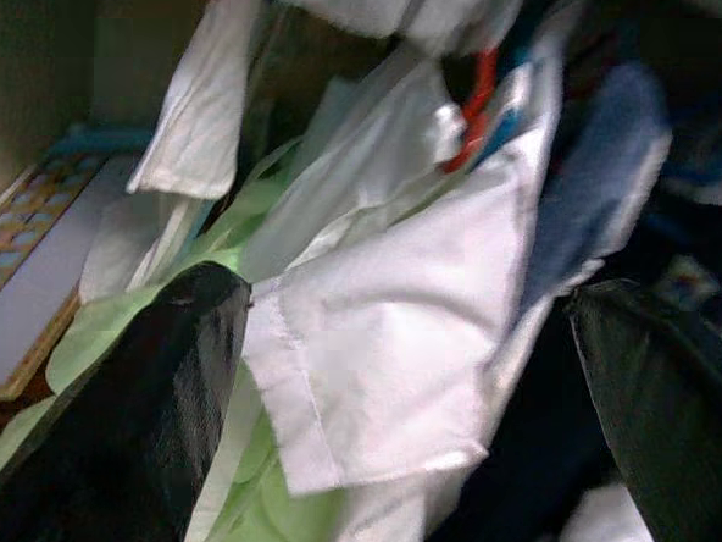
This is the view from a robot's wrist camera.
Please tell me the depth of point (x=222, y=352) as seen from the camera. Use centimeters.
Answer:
8.6 centimeters
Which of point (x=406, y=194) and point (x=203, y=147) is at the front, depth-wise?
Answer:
Point (x=406, y=194)
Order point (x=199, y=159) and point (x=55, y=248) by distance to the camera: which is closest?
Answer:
Point (x=199, y=159)
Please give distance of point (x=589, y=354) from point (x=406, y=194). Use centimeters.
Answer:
19.8 centimeters
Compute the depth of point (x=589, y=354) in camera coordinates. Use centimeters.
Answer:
9.7 centimeters
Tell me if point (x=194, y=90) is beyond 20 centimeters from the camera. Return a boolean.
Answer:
True
